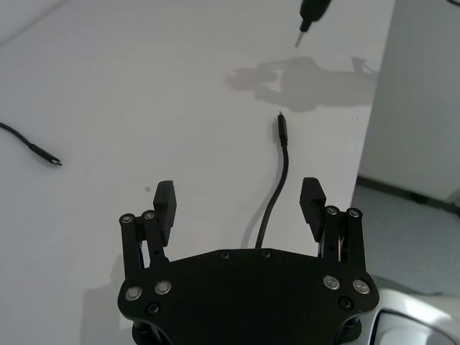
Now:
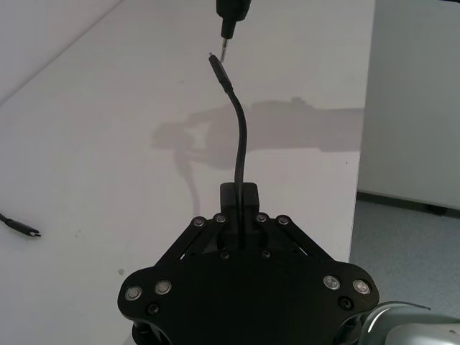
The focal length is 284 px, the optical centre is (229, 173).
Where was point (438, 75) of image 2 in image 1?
[443, 66]
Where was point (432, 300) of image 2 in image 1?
[402, 278]
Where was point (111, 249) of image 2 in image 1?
[131, 180]
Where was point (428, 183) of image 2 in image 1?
[416, 172]
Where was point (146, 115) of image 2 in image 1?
[165, 64]
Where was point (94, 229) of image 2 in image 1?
[115, 162]
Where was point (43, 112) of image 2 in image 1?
[60, 51]
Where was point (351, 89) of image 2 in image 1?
[366, 61]
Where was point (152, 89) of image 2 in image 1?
[172, 41]
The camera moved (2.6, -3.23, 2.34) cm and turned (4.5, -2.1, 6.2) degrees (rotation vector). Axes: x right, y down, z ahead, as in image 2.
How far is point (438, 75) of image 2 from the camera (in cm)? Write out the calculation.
Match in image 1: (443, 66)
Lens distortion: small
Without the rotation = (443, 66) rotated by (-4.5, 2.1, -6.2) degrees = (441, 65)
Parallax in y = 65 - 75 = -10 px
Pixels from centre = 65 - 173 = -108 px
Depth = (focal length × move down - pixels from centre × move ahead) / parallax = (284 × (-3.23) - (-108) × 2.34) / (-10) = (-917.32 - (-252.72)) / (-10) = -664.6 / (-10) = 66.5 cm
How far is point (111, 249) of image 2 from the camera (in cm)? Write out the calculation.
Match in image 1: (131, 180)
Lens distortion: small
Without the rotation = (131, 180) rotated by (-4.5, 2.1, -6.2) degrees = (144, 212)
Parallax in y = 212 - 249 = -37 px
Pixels from centre = 212 - 173 = 39 px
Depth = (focal length × move down - pixels from centre × move ahead) / parallax = (284 × (-3.23) - 39 × 2.34) / (-37) = (-917.32 - 91.26) / (-37) = -1008.58 / (-37) = 27.3 cm
